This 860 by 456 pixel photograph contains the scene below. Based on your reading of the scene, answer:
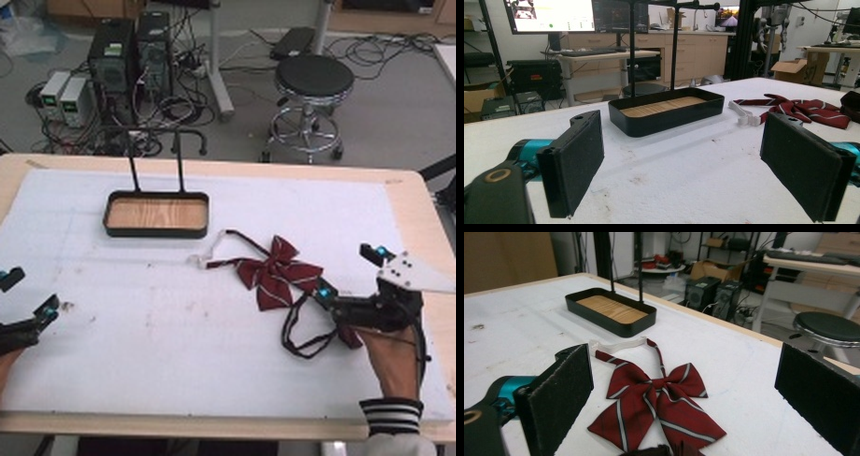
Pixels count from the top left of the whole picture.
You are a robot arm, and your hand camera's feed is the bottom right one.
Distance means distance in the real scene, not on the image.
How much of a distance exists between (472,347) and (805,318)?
129.5 cm

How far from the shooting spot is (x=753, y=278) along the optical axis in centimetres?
255.5

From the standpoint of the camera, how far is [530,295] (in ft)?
1.677

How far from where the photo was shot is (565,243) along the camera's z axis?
200.0cm

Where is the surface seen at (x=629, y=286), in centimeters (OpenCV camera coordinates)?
(-40.8, -71.7, 255.2)

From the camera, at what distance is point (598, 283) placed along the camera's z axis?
62.1cm

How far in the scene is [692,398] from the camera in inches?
10.48

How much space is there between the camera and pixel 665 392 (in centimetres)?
25.3

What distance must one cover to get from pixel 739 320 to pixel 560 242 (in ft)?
6.351

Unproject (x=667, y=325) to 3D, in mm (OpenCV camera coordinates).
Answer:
(10, -37, 427)

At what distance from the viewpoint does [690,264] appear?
10.140 ft

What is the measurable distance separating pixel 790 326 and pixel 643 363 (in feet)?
6.702

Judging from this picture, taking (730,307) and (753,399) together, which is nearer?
(753,399)

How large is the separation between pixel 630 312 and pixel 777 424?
33.4 cm

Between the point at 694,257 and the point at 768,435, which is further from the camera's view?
the point at 694,257

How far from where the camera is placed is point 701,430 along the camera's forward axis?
0.217m

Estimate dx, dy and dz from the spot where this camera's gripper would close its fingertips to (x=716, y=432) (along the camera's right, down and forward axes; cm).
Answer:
(5.0, 8.9, 10.5)

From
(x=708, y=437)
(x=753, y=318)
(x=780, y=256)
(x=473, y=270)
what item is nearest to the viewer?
(x=708, y=437)

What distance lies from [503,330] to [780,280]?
261.5cm

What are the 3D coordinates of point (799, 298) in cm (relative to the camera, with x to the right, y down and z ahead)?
(109.2, -35.6, 159.9)

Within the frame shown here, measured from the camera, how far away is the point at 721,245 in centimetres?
275.3

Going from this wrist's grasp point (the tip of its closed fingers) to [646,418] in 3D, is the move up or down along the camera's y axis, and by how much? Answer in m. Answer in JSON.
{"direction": "down", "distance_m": 0.077}

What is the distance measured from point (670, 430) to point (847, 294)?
1880 mm

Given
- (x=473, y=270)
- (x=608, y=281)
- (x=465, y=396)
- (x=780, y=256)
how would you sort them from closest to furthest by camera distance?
1. (x=465, y=396)
2. (x=608, y=281)
3. (x=780, y=256)
4. (x=473, y=270)

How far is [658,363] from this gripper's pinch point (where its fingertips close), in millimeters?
212

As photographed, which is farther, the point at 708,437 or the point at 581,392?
the point at 708,437

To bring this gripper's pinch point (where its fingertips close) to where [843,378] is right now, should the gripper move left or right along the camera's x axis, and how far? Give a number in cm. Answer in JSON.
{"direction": "right", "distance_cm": 4.7}
